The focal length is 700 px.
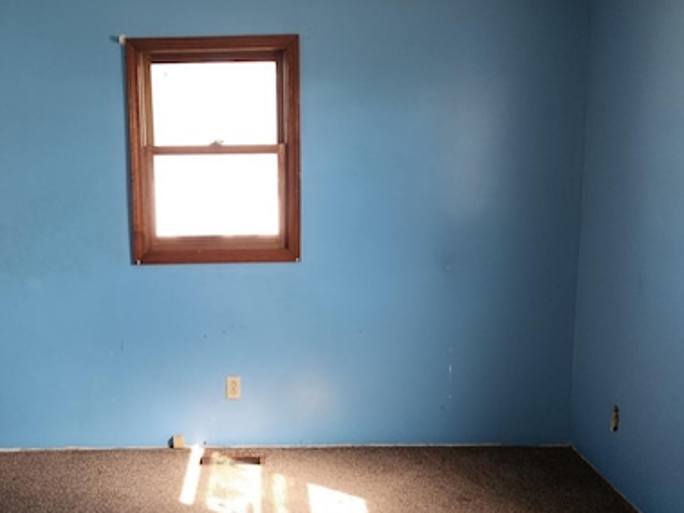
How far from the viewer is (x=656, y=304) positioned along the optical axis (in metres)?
2.85

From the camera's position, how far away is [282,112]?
3309mm

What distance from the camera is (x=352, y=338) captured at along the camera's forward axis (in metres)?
3.48

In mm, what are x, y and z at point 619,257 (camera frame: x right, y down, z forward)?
(1154, 7, 3143)

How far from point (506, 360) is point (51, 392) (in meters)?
2.25

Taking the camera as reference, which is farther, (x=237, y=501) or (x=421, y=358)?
(x=421, y=358)

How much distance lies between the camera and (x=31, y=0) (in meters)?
3.08

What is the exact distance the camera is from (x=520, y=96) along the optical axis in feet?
11.1

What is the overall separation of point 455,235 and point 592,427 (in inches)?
42.2

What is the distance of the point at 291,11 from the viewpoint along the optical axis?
3.23 metres

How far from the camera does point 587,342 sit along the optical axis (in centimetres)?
345

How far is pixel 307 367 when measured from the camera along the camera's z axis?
11.4ft

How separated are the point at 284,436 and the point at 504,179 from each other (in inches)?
64.2

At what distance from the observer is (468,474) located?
3283 mm

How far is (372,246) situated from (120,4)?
162 cm

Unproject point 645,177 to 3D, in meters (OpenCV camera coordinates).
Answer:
(1.17, -0.30, 2.94)

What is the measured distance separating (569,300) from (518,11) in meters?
1.37

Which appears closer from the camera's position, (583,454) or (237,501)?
(237,501)

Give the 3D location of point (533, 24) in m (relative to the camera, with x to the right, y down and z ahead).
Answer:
(0.85, -1.05, 3.37)

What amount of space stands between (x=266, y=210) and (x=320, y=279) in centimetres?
42

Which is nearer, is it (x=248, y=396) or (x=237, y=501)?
(x=237, y=501)
